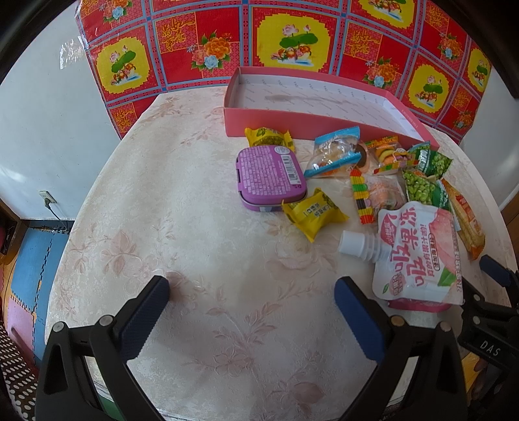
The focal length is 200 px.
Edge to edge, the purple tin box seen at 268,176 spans 5 centimetres.
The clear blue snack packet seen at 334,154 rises 3 centimetres from the work surface.
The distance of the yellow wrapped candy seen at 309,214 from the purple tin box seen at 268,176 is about 4 centimetres.
